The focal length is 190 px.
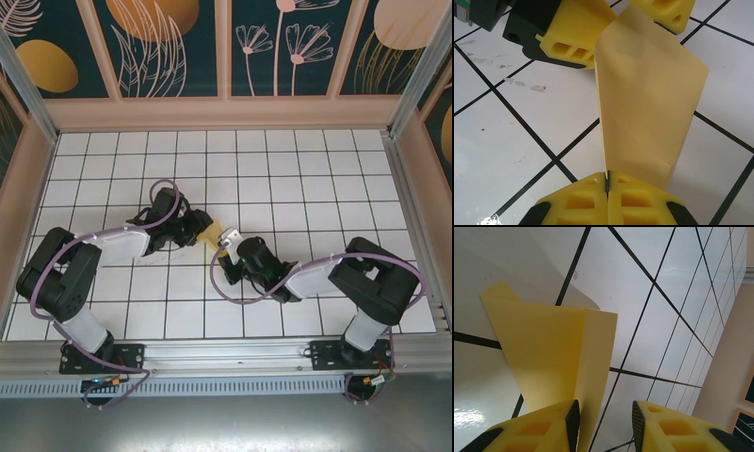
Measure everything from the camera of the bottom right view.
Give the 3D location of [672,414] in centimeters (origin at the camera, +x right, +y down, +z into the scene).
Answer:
(2.8, 2.9, 7.4)

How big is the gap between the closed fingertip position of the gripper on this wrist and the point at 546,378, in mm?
46

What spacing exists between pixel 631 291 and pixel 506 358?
0.390 feet

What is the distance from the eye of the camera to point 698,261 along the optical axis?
26.9 centimetres

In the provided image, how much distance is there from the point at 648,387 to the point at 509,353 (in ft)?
0.68

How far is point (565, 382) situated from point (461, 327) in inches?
2.68

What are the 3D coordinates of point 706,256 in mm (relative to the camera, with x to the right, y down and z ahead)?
(162, -132, 287)

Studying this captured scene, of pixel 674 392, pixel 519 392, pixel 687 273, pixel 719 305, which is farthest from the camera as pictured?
pixel 719 305

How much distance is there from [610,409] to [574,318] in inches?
4.96

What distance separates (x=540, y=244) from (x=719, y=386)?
0.68 m

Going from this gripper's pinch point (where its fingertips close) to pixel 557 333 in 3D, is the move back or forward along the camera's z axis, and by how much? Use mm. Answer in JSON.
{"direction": "forward", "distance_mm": 20}

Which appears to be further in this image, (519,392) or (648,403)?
(519,392)

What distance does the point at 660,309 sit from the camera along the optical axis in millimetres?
224

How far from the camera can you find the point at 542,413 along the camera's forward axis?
75 millimetres

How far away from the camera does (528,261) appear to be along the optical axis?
0.10 m

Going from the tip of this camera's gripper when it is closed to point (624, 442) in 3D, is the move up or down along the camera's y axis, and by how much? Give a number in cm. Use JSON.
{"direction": "down", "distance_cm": 10.7}

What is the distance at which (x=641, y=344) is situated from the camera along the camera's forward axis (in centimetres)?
21.2

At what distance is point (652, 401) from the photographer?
0.958 feet

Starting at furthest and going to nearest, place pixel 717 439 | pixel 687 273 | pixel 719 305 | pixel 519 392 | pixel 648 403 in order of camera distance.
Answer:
1. pixel 719 305
2. pixel 687 273
3. pixel 519 392
4. pixel 648 403
5. pixel 717 439

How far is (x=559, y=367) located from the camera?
0.401 ft

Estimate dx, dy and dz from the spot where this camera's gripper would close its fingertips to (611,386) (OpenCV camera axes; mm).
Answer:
(7, 12, 96)

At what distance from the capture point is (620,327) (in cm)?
17.4

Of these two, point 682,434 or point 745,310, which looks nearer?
point 682,434

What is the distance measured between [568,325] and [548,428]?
0.06 meters

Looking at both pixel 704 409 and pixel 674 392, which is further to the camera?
pixel 704 409

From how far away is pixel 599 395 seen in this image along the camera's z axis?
0.271 feet

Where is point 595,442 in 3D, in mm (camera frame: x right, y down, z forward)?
(-8, 110, 198)
